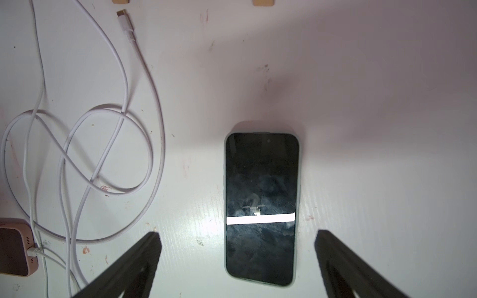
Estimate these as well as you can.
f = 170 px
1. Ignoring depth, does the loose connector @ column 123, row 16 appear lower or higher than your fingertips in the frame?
higher
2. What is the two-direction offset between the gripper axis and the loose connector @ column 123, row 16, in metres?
0.126 m left, 0.126 m up
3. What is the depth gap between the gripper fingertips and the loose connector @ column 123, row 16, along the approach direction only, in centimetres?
around 16.2 cm
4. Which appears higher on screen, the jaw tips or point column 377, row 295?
the jaw tips
